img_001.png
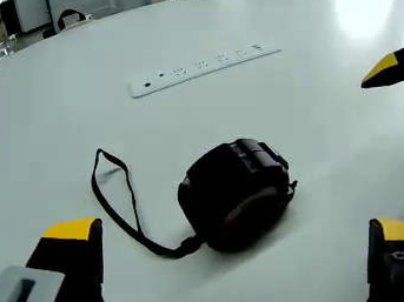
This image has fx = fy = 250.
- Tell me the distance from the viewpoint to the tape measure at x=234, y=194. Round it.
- Around 0.16 m
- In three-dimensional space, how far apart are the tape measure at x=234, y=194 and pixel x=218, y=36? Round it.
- Around 0.46 m
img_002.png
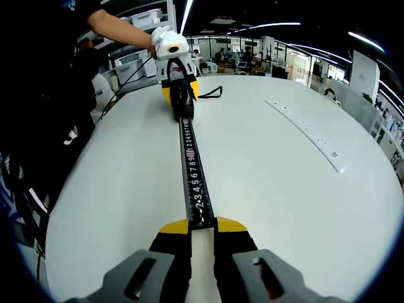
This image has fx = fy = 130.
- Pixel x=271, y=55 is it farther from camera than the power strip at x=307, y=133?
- Yes
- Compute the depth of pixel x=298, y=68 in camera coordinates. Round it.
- Around 3.60 m
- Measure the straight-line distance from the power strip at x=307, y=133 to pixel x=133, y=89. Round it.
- Around 1.36 m
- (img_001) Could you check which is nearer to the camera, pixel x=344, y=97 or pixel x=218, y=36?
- Pixel x=344, y=97
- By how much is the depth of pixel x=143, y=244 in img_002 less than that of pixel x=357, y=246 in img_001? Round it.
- 0.07 m
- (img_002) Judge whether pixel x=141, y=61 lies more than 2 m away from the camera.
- No
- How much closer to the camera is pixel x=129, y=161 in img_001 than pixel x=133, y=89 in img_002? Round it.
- 0.75 m
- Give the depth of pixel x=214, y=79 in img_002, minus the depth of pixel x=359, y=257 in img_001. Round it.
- 0.42 m
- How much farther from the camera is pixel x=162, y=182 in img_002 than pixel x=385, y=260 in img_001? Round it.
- 0.10 m
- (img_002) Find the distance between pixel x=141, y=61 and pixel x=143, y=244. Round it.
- Around 1.59 m
